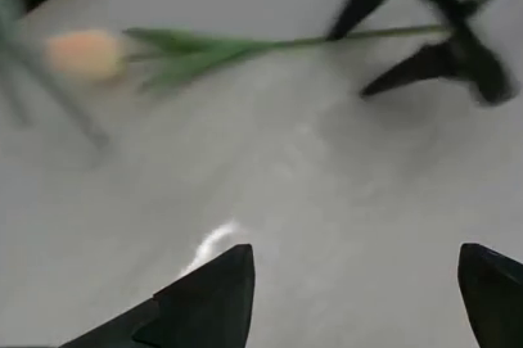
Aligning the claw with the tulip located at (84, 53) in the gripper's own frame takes 0.187 meters to the left and 0.048 meters up.
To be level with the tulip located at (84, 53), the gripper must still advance 0.229 meters.
